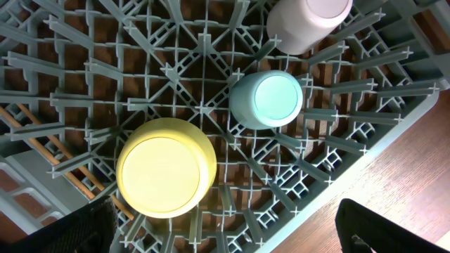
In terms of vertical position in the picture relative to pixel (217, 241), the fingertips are further up.
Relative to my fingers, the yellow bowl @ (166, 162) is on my left.
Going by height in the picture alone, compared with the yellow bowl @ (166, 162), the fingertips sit lower.
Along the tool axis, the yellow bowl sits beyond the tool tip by 129 millimeters.
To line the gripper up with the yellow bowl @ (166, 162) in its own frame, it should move 60 millimeters left and 63 millimeters down.
